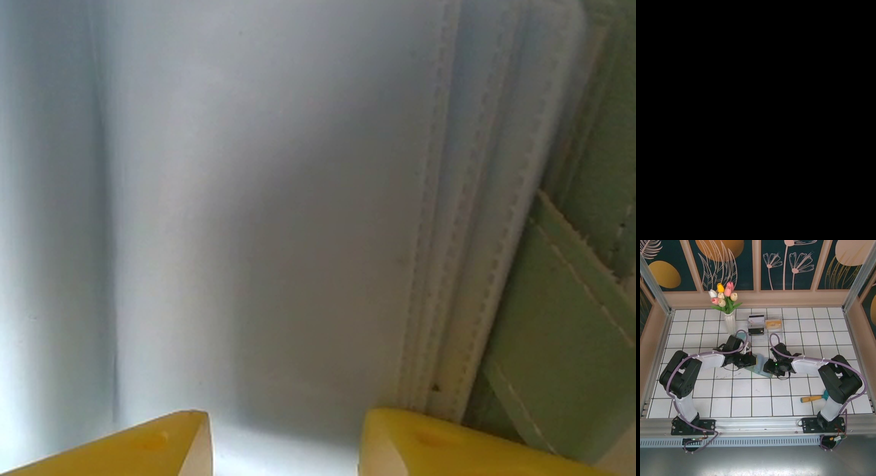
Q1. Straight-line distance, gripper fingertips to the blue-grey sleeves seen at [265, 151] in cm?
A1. 4.6

